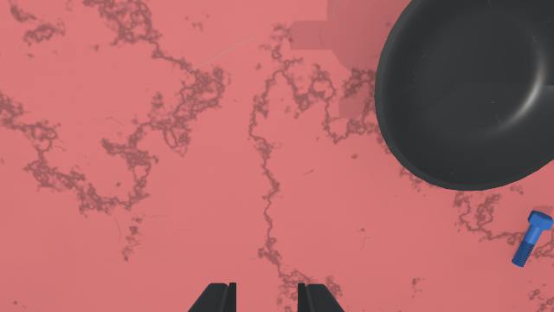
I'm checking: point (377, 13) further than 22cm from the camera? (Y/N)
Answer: N
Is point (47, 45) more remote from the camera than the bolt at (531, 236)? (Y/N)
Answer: N
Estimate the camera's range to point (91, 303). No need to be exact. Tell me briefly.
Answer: The camera is separated from point (91, 303) by 21cm.
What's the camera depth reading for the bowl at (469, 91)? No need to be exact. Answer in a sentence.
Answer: In camera coordinates, the bowl at (469, 91) has a depth of 18cm.
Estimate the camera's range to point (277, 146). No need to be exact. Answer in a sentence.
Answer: The distance between the camera and point (277, 146) comes out to 19cm.
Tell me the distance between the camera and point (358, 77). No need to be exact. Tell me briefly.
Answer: The camera sees point (358, 77) at a depth of 18cm.
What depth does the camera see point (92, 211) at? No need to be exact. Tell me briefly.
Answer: The z-distance from the camera to point (92, 211) is 19cm.
